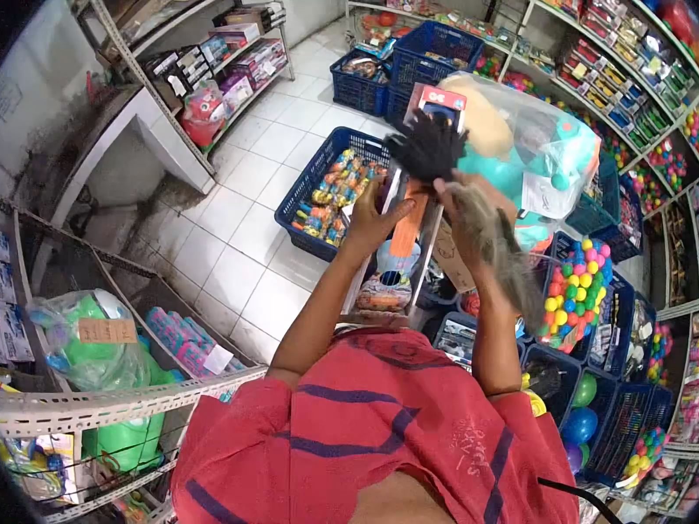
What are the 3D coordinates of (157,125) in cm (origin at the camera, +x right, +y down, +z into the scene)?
(-99.1, -68.8, 97.2)

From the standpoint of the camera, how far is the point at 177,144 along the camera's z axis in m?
1.17

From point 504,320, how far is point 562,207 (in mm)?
378

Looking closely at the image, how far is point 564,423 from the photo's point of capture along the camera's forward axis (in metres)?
0.80

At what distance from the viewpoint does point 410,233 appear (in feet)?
1.22

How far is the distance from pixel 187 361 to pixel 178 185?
137.8cm

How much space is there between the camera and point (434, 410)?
0.738 ft

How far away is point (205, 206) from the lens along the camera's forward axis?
5.220ft

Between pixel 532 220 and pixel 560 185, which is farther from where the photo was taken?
pixel 532 220

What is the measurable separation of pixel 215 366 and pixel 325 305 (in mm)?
752

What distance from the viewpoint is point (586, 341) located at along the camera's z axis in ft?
3.01

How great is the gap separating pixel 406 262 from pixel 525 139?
147.0cm

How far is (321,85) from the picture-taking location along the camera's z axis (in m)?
1.91

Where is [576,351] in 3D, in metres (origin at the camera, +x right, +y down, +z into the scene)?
(1.148, 0.464, 0.942)

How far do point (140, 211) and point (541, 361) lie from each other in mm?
2902

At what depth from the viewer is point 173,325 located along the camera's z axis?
929 millimetres

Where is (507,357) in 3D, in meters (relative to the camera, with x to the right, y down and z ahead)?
(0.197, 0.121, 0.280)

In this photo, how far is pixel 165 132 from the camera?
105.1 cm

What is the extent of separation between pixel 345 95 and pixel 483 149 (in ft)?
4.68
